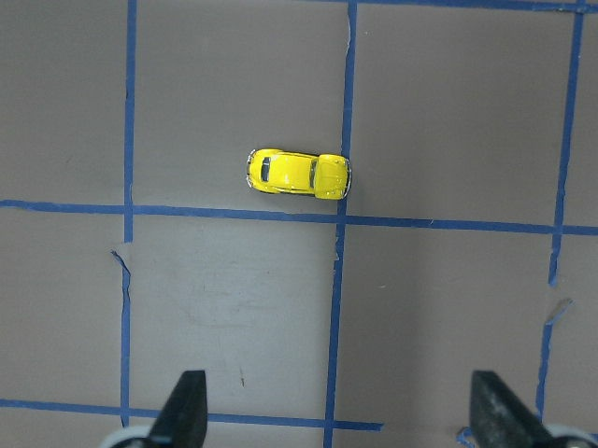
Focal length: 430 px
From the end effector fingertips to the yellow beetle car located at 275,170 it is 31 centimeters.
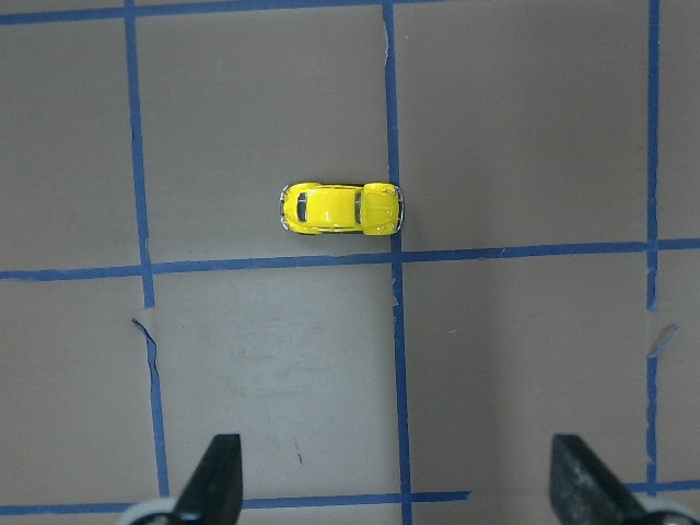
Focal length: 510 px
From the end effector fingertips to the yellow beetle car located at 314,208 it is 30 centimeters.
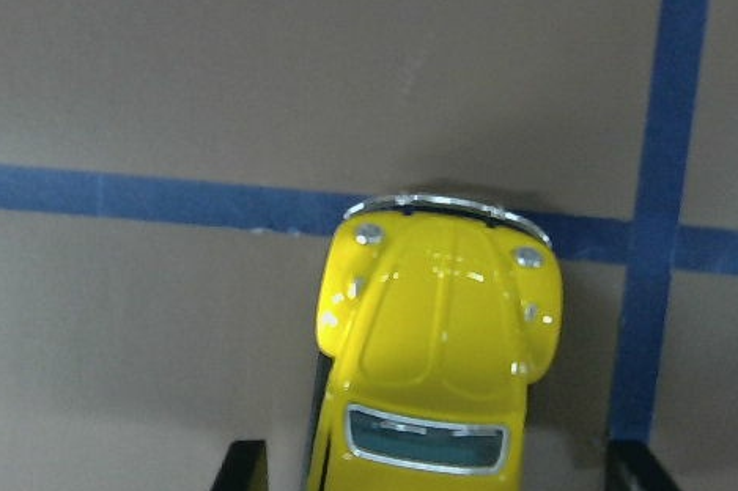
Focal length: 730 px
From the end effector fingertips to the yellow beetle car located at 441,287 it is 5 centimeters.
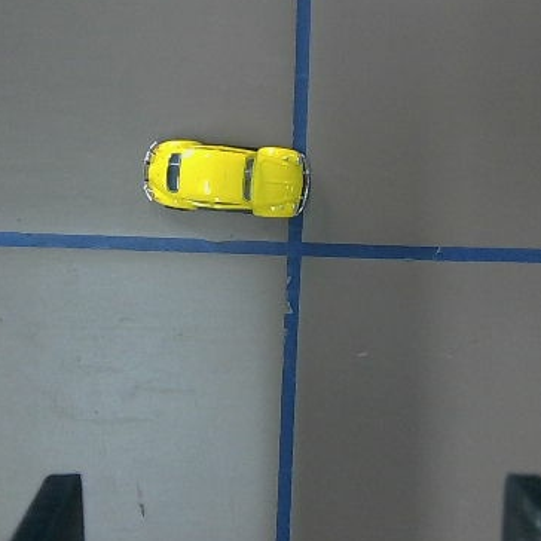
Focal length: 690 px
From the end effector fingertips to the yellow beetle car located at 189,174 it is 31 centimeters.
